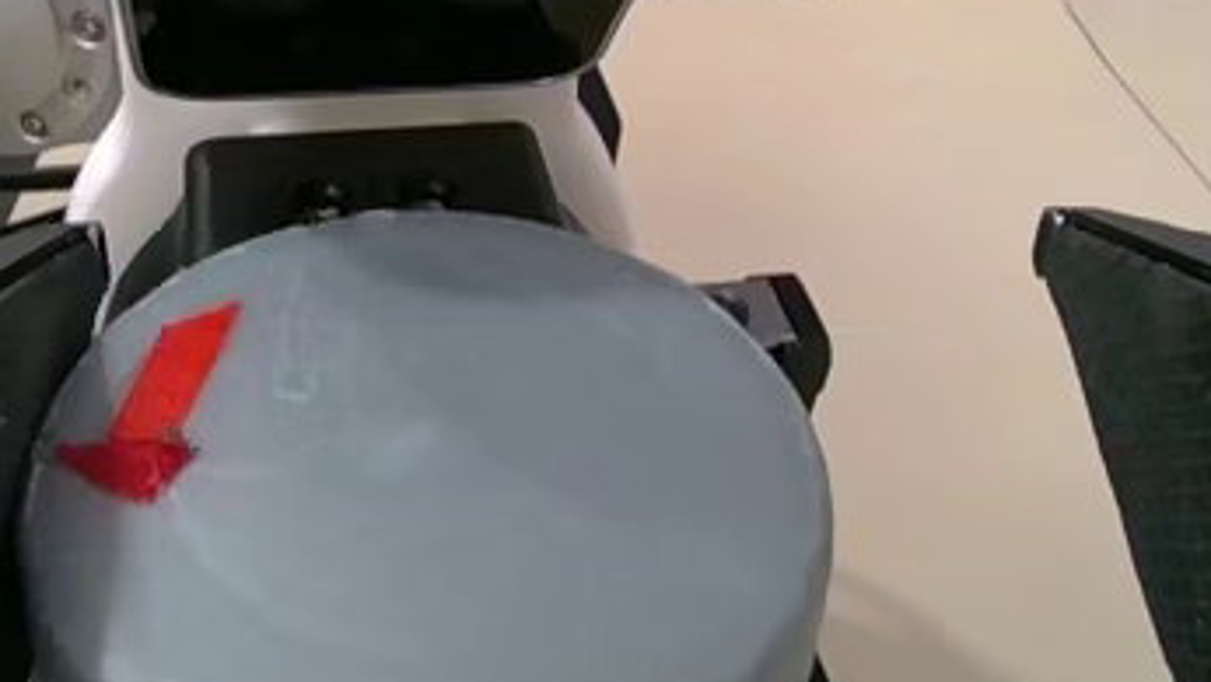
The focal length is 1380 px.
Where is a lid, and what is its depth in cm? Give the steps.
Position in the image: (432, 522)
Endpoints: (26, 557), (827, 557)
Size in the image = 827 - 26 = 801 px
Real size ≈ 4.3 cm
Distance from the camera = focal length · real size / size in the image = 1380 · 4.3 / 801 = 7.4 cm
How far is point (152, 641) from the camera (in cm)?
6.9
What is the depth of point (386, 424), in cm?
7.5
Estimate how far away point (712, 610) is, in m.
0.067
